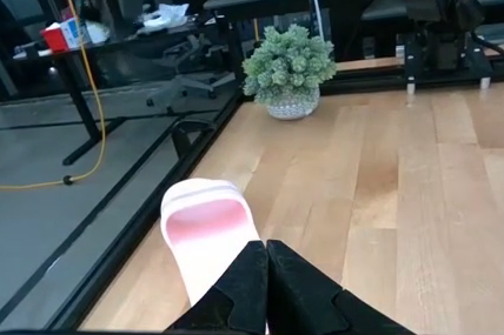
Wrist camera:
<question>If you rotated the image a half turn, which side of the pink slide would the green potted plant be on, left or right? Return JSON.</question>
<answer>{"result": "left"}</answer>
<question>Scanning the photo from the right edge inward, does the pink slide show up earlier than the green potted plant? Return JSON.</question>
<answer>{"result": "no"}</answer>
